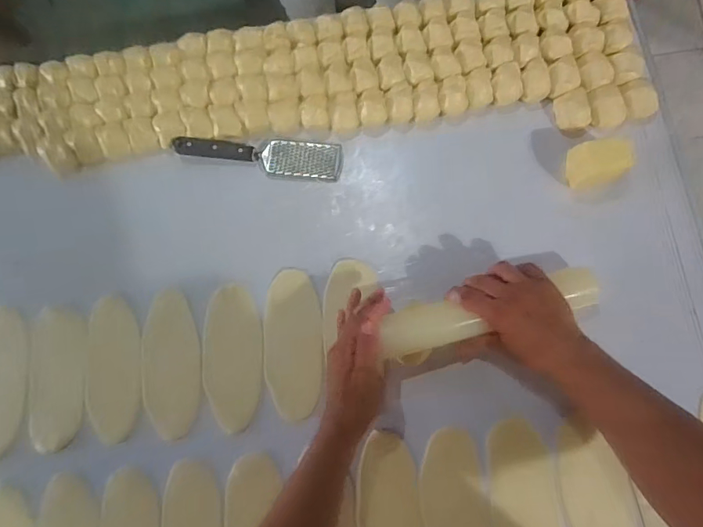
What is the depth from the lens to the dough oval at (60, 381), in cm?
58.4
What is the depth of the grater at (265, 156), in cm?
61.6
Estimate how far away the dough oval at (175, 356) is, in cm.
57.8
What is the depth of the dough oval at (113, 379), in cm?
58.3
